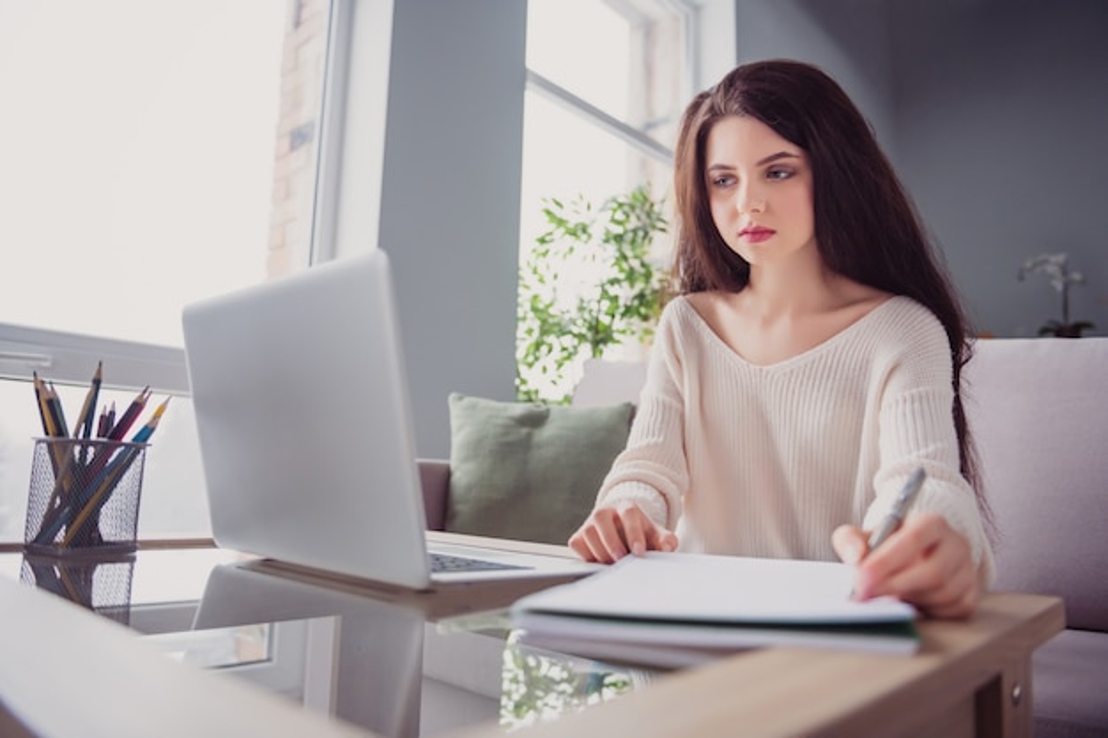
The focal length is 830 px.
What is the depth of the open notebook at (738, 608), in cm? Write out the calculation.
Opposite edges: (510, 608), (912, 608)
Actual span ≈ 20.8 cm
Span in pixels = 912 − 510 = 402 px
Distance from the camera = focal length × actual span ÷ span in pixels = 830 × 20.8 ÷ 402 = 42.9 cm
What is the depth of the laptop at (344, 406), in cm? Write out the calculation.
Opposite edges: (185, 310), (596, 570)
Actual span ≈ 36.7 cm
Span in pixels = √((596 − 185)² + (570 − 310)²) = 486 px
Distance from the camera = focal length × actual span ÷ span in pixels = 830 × 36.7 ÷ 486 = 62.7 cm
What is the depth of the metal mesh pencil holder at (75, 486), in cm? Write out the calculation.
Opposite edges: (27, 496), (141, 496)
Actual span ≈ 11.8 cm
Span in pixels = 141 − 27 = 114 px
Distance from the camera = focal length × actual span ÷ span in pixels = 830 × 11.8 ÷ 114 = 85.9 cm
